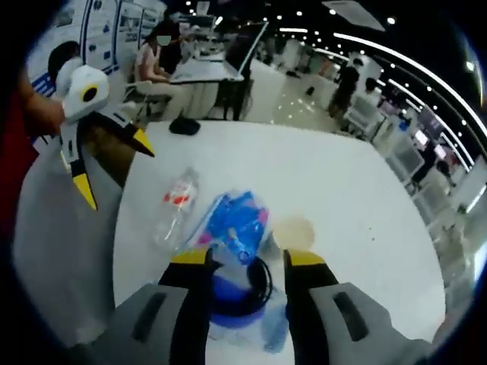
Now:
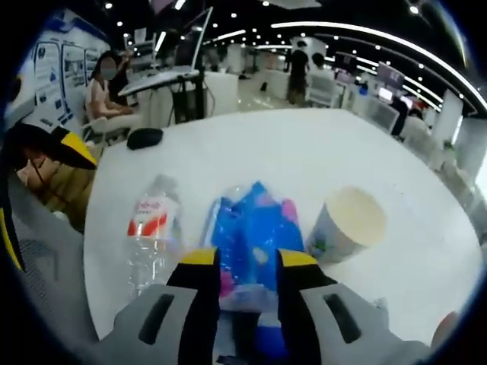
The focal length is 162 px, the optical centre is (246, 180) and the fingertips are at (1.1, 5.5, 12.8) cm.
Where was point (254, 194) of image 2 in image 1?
[244, 198]
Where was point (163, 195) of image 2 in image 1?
[190, 182]
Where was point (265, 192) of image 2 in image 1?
[251, 198]
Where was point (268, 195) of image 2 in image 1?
[253, 201]
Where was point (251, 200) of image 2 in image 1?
[240, 201]
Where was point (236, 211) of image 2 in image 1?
[231, 204]
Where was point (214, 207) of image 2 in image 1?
[218, 198]
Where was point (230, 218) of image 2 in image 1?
[225, 207]
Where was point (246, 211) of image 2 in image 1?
[234, 206]
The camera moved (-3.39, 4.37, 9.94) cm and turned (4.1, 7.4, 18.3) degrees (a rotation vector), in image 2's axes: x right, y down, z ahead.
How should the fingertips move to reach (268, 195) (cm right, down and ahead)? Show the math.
Match in image 1: (253, 201)
Lens distortion: small
Without the rotation = (253, 201) rotated by (-4.1, -7.4, -18.3) degrees = (241, 213)
Parallax in x = 241 - 268 = -27 px
Pixels from centre = 241 - 246 = -5 px
Depth = (focal length · move right - pixels from centre · move ahead) / parallax = (162 · (-3.39) - (-5) · 9.94) / (-27) = (-549.18 - (-49.7)) / (-27) = -499.48 / (-27) = 18.5 cm
Right of the camera = (x - centre x) · depth / focal length = (268 - 246) · 18.5 / 162 = 2.5 cm
Down from the camera = (y - centre y) · depth / focal length = (195 - 180) · 18.5 / 162 = 1.7 cm
From the fingertips = (right, down, depth) - fingertips = (2.5, 1.7, 18.5) - (1.1, 5.5, 12.8) = (1.4, -3.8, 5.7) cm
Between the fingers? no
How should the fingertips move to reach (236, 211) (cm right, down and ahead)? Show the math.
Match in image 1: (231, 204)
Lens distortion: small
Without the rotation = (231, 204) rotated by (-4.1, -7.4, -18.3) degrees = (220, 223)
Parallax in x = 220 - 236 = -16 px
Pixels from centre = 220 - 246 = -26 px
Depth = (focal length · move right - pixels from centre · move ahead) / parallax = (162 · (-3.39) - (-26) · 9.94) / (-16) = (-549.18 - (-258.44)) / (-16) = -290.74 / (-16) = 18.2 cm
Right of the camera = (x - centre x) · depth / focal length = (236 - 246) · 18.2 / 162 = -1.1 cm
Down from the camera = (y - centre y) · depth / focal length = (211 - 180) · 18.2 / 162 = 3.5 cm
From the fingertips = (right, down, depth) - fingertips = (-1.1, 3.5, 18.2) - (1.1, 5.5, 12.8) = (-2.2, -2.0, 5.4) cm
Between the fingers? no
